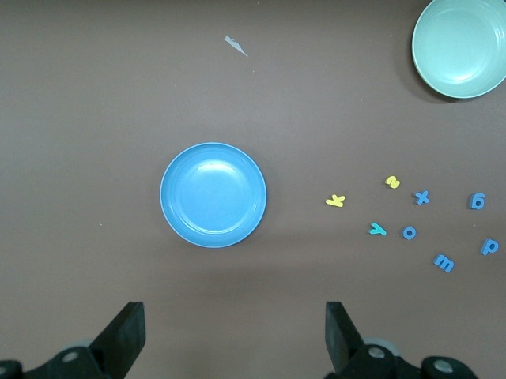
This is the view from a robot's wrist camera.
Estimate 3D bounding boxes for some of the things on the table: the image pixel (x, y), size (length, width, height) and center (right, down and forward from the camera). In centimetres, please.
blue plate: [213, 195], [19.2, 19.2, 2.1], [-7.3, 1.1, 58.4] cm

